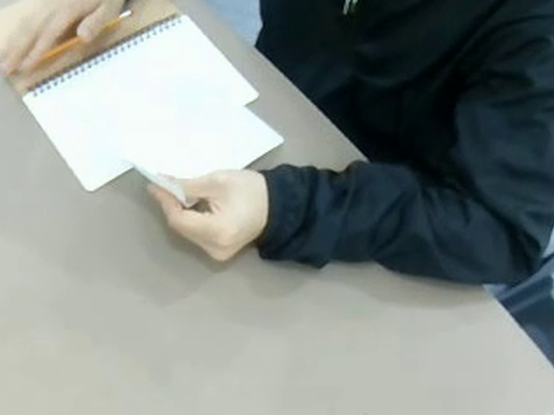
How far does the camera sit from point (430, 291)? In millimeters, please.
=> 596 millimeters.
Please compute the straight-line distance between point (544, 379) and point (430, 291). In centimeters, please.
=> 14.6 centimeters.
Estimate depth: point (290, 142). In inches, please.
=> 25.6 inches.
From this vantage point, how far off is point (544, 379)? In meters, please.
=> 0.574 meters.
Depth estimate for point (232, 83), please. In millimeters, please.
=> 674 millimeters.
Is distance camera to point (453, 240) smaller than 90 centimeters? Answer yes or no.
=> Yes.
